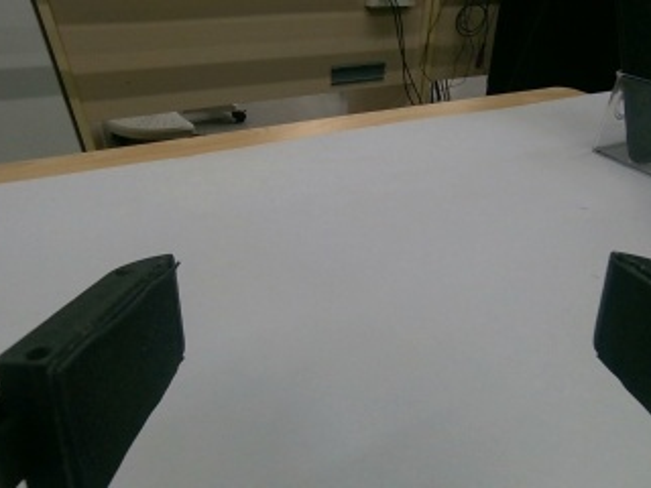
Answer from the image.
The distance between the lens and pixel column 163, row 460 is 169 millimeters.
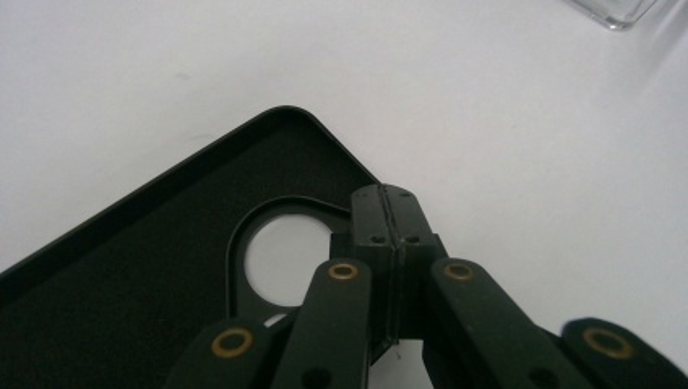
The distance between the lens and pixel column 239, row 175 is 104 millimeters.
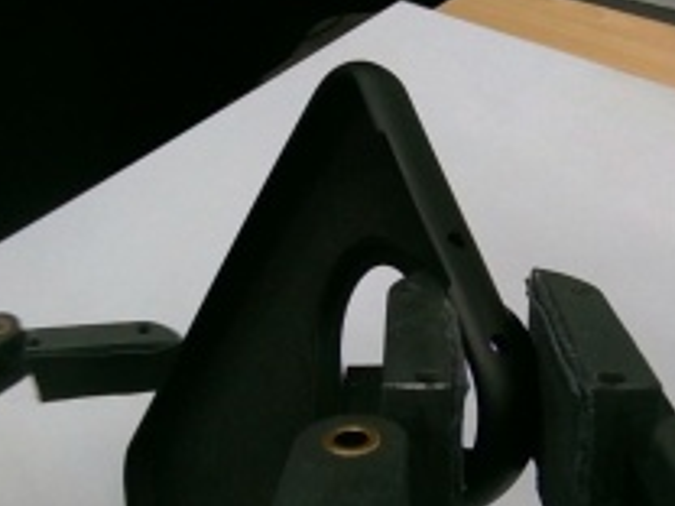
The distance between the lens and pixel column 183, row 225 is 427 millimeters.
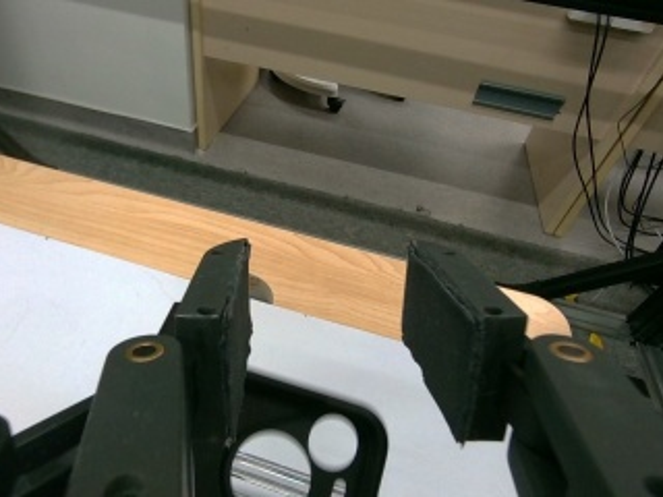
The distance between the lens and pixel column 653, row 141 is 1216 millimeters.
